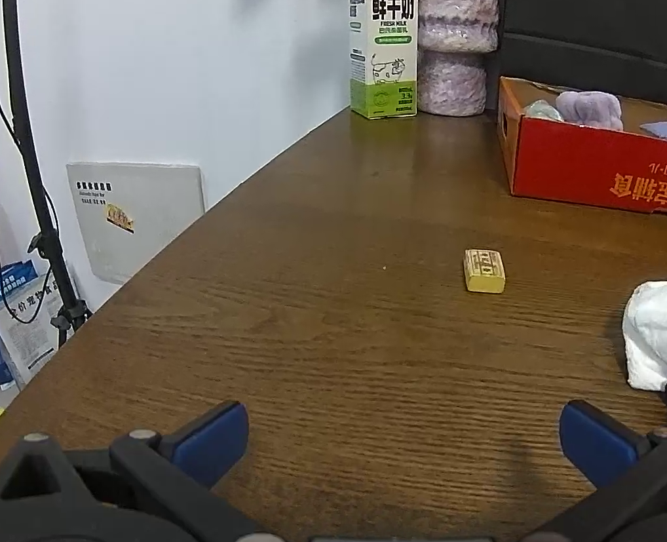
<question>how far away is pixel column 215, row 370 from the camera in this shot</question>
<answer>Roughly 9.0 in from the viewpoint.</answer>
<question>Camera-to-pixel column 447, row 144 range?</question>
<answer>That's 20.5 in.</answer>
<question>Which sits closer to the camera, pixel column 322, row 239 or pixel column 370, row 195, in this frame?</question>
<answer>Closer: pixel column 322, row 239</answer>
